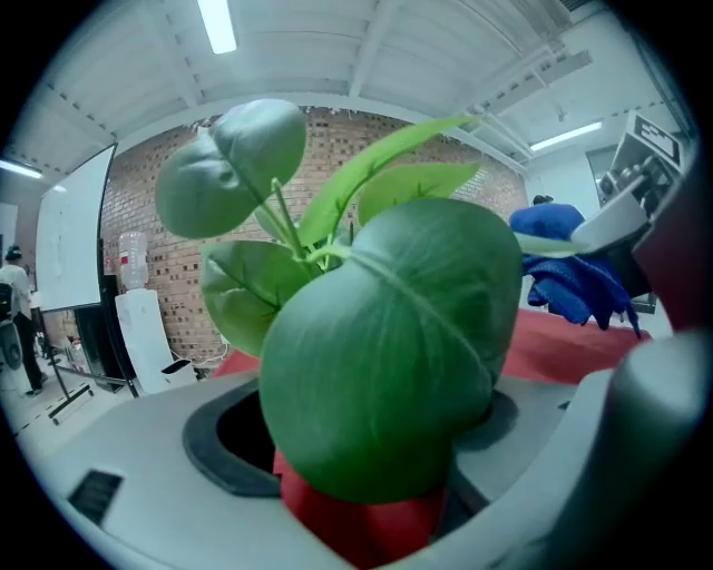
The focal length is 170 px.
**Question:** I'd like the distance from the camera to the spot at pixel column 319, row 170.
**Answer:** About 145 centimetres.

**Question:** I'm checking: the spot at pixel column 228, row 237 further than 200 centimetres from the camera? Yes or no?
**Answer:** No.

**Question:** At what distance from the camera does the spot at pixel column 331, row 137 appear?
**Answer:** Approximately 146 centimetres.

